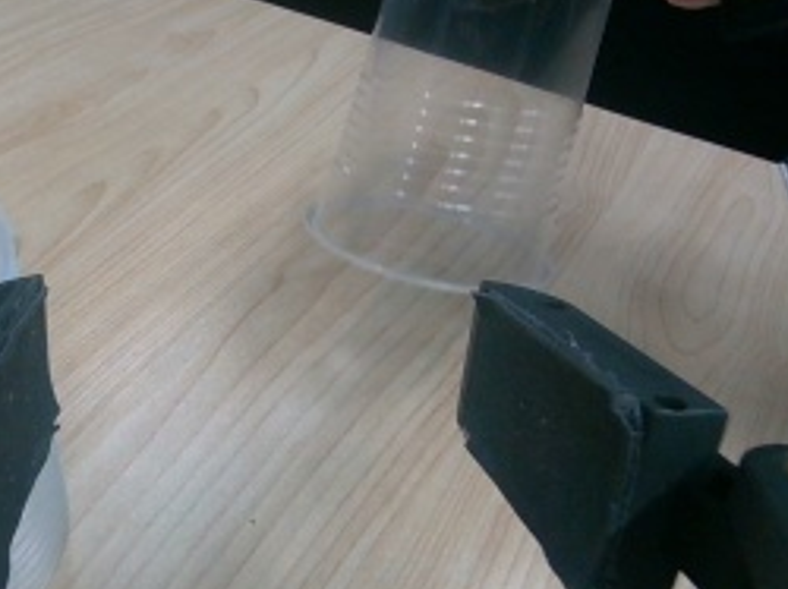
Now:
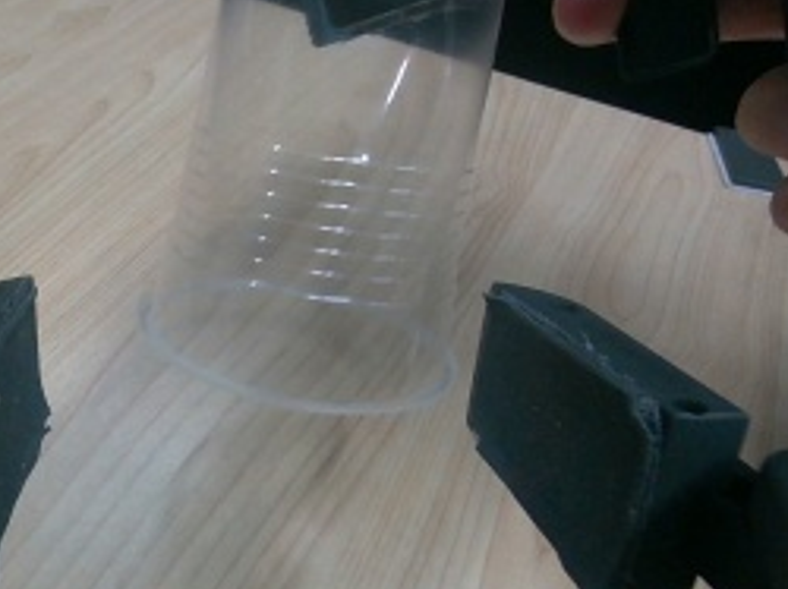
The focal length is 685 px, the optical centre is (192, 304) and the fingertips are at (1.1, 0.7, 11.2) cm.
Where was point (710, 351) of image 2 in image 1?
[778, 353]
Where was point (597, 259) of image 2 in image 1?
[671, 267]
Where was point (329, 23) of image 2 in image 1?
[480, 3]
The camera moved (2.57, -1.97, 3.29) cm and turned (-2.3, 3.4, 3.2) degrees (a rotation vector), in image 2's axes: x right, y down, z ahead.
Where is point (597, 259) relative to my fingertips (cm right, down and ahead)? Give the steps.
Match in image 1: (671, 267)
Lens distortion: small
With the camera's turn undone = (671, 267) rotated by (2.3, -3.4, -3.2) degrees = (611, 217)
Parallax in y = 217 − 259 = -42 px
Pixels from centre = 217 − 304 = -87 px
Depth = (focal length × move down − pixels from centre × move ahead) ÷ parallax = (685 × (-1.97) − (-87) × 3.29) ÷ (-42) = (-1349.45 − (-286.23)) ÷ (-42) = -1063.22 ÷ (-42) = 25.3 cm
Right of the camera = (x − centre x) × depth ÷ focal length = (597 − 192) × 25.3 ÷ 685 = 15.0 cm
Down from the camera = (y − centre y) × depth ÷ focal length = (259 − 304) × 25.3 ÷ 685 = -1.7 cm
Offset = (right, down, depth) − fingertips = (15.0, -1.7, 25.3) − (1.1, 0.7, 11.2) = (13.9, -2.4, 14.1) cm
Would the fingertips close on that exact spot? no
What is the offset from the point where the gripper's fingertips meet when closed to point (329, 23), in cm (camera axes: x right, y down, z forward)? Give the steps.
Match in image 1: (480, 3)
Lens distortion: small
With the camera's turn undone = (480, 3) rotated by (2.3, -3.4, -3.2) degrees = (420, -38)
Parallax in x = 420 − 329 = 91 px
Pixels from centre = 420 − 192 = 228 px
Depth = (focal length × move right − pixels from centre × move ahead) ÷ parallax = (685 × 2.57 − 228 × 3.29) ÷ 91 = (1760.45 − 750.12) ÷ 91 = 1010.33 ÷ 91 = 11.1 cm
Right of the camera = (x − centre x) × depth ÷ focal length = (329 − 192) × 11.1 ÷ 685 = 2.2 cm
Down from the camera = (y − centre y) × depth ÷ focal length = (23 − 304) × 11.1 ÷ 685 = -4.6 cm
Offset = (right, down, depth) − fingertips = (2.2, -4.6, 11.1) − (1.1, 0.7, 11.2) = (1.1, -5.3, -0.1) cm
Would the fingertips close on that exact spot? no
